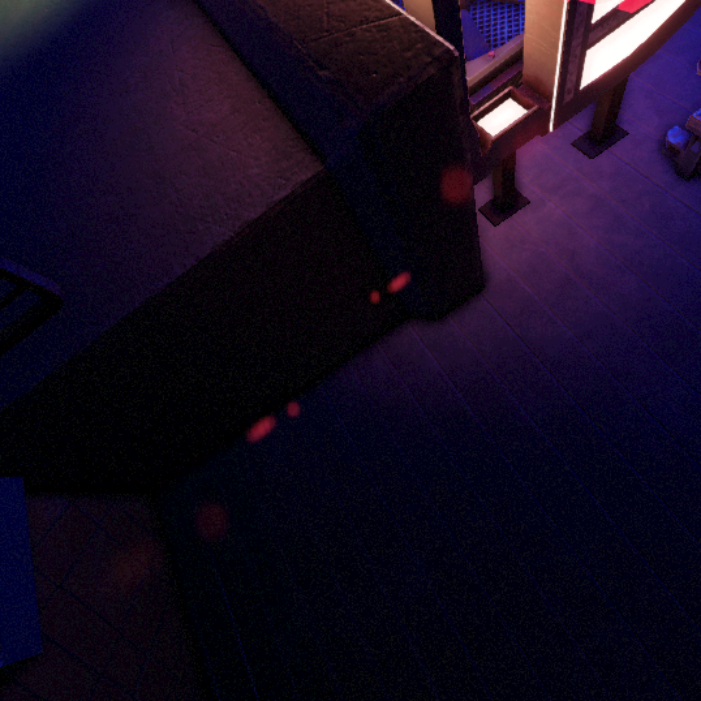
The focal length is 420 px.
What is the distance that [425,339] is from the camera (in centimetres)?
568

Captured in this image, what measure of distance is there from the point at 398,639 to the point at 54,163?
6574 millimetres

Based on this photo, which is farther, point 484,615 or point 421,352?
point 421,352

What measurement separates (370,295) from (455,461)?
2241 mm

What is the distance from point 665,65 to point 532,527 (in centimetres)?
638

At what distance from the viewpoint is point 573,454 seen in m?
4.69

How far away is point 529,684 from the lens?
4192 millimetres

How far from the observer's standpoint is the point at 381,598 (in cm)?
486

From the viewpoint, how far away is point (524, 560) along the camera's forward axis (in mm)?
4525

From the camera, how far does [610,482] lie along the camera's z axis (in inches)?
177

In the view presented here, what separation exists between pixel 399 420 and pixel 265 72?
4063mm

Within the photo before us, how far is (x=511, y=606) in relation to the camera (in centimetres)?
444

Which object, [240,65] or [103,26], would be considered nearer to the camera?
[240,65]

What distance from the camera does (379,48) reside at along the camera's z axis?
2.85 meters

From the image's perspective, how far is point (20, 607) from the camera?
3146mm

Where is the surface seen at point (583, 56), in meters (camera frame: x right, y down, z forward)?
(2.24, -2.83, 4.04)

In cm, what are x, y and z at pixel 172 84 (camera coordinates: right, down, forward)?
(-187, -280, 429)

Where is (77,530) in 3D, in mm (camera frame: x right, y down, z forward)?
(-3257, 2147, 4909)

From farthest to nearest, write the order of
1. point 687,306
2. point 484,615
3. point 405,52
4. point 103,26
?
point 103,26 > point 687,306 > point 484,615 > point 405,52

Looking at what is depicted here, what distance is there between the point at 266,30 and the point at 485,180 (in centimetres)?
382

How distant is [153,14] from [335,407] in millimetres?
5378

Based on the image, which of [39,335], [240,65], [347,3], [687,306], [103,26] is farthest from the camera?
[103,26]

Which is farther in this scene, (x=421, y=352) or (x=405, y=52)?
(x=421, y=352)
